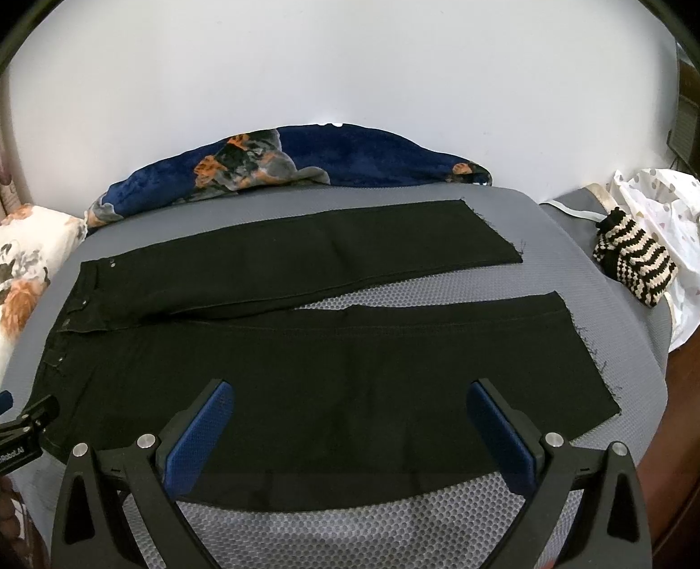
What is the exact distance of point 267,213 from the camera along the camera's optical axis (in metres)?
0.465

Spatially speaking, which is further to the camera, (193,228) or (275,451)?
(193,228)

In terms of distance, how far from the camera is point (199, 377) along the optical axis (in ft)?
0.772

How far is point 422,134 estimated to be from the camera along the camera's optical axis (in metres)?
0.560

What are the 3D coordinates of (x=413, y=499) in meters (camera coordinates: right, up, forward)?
(0.048, -0.161, 0.159)

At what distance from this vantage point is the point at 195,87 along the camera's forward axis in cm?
43.3

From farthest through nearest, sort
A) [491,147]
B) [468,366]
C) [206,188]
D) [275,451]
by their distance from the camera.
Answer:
[491,147]
[206,188]
[468,366]
[275,451]

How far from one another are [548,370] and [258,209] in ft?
1.661

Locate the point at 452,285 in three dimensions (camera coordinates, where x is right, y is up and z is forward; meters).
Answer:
(0.128, -0.001, 0.331)

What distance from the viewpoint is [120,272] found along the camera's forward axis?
0.356 metres

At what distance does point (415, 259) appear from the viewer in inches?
14.38

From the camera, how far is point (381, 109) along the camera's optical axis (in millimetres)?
521

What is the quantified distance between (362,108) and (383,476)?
632mm

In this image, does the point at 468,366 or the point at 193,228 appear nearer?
the point at 468,366

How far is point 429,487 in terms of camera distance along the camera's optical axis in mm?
165

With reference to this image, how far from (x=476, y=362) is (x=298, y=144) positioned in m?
0.480

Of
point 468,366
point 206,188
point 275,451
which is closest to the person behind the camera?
point 275,451

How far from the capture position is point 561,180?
0.621 m

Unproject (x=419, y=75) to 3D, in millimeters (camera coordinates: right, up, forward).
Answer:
(151, 463, 471)

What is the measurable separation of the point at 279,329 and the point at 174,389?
0.132 m

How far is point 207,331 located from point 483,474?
30.8 cm

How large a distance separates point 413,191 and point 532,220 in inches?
10.03

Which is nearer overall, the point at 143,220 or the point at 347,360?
the point at 347,360
